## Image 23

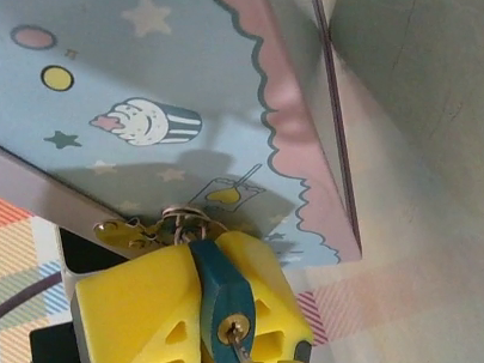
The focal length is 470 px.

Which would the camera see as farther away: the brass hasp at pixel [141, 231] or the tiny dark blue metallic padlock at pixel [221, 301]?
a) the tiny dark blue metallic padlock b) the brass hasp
b)
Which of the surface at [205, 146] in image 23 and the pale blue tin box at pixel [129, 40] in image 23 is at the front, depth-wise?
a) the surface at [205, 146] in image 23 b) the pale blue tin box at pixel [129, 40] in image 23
b)
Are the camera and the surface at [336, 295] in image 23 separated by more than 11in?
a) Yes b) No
a)
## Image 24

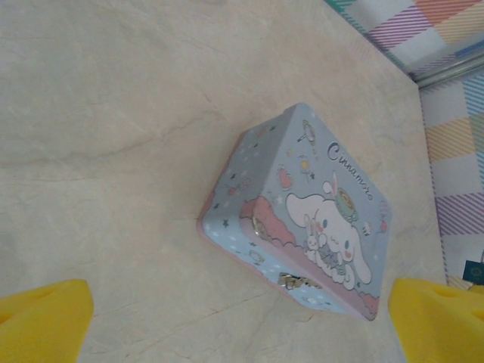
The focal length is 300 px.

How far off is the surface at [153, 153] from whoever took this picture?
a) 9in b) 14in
a)
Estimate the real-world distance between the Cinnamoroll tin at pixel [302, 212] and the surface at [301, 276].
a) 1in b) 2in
b)
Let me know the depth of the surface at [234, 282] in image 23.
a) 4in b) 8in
a)
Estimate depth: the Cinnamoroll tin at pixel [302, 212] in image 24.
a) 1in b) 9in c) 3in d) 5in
b)
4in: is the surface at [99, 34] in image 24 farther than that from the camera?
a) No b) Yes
b)
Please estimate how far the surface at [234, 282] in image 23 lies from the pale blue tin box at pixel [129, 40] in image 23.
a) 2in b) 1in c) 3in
a)
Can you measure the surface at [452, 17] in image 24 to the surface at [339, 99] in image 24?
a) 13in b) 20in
a)
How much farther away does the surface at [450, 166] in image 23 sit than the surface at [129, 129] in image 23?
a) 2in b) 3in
a)
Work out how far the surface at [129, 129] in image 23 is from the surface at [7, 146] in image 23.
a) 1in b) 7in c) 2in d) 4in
a)
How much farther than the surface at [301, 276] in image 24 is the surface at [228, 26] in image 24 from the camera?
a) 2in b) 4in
b)
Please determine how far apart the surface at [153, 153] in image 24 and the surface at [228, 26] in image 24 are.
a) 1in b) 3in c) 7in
c)
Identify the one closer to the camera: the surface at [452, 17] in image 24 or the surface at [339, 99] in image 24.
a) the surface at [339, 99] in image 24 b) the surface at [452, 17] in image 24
a)
